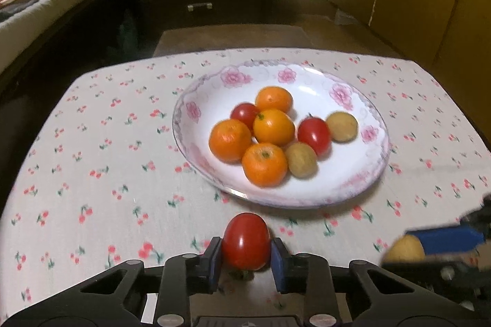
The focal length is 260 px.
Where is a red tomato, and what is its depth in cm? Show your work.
Position in the image: (246, 241)
Opposite edges: (246, 212), (246, 269)
Span in the image = 269 - 212 = 57 px
Actual span: about 3.3 cm
Depth = focal length * actual span / span in the image = 260 * 3.3 / 57 = 15.1 cm
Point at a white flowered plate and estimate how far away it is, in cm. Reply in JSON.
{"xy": [355, 165], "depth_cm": 20.3}
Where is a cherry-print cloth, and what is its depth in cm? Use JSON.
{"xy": [106, 189], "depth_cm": 19.5}
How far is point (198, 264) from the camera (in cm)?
10.9
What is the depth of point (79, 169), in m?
0.20
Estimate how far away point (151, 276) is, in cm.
9.3
